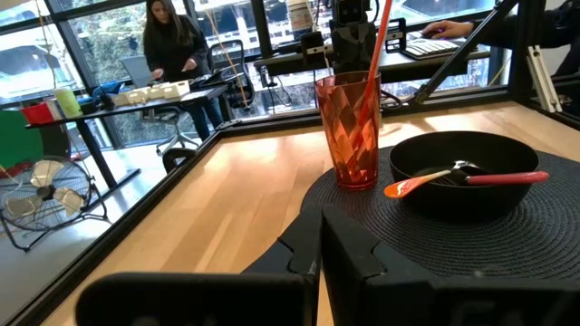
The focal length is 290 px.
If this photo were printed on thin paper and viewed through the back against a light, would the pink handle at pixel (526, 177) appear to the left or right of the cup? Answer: Left
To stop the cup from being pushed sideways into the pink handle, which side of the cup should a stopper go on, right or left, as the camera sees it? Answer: Right
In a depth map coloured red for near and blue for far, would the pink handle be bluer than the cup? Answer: No
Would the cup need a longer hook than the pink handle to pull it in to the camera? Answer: Yes
